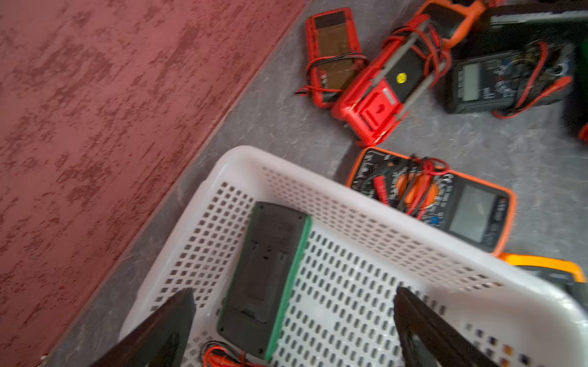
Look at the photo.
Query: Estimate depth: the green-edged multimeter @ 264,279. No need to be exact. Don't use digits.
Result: Two hundred sixty-three millimetres.
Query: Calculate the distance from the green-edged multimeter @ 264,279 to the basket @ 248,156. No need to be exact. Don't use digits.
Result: One hundred forty-seven millimetres.
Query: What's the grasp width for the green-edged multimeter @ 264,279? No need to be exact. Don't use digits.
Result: Seventy-seven millimetres.
